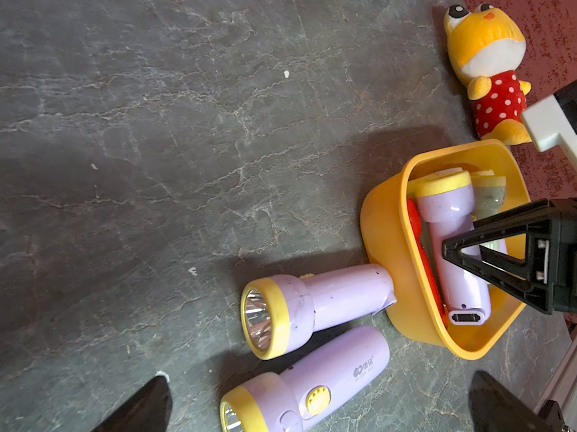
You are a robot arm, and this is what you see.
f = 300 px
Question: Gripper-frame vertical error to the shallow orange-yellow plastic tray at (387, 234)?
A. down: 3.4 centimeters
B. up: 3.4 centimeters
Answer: A. down: 3.4 centimeters

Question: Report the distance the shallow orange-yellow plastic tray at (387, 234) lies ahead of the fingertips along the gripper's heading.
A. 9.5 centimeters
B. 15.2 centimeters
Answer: B. 15.2 centimeters

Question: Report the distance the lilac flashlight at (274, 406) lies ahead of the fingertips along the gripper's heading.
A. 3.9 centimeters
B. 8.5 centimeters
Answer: A. 3.9 centimeters

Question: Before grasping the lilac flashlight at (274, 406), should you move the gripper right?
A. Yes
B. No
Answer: B. No

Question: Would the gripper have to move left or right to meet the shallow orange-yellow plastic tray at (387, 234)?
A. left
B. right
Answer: B. right

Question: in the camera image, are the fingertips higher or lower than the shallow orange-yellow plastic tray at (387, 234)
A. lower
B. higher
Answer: A. lower

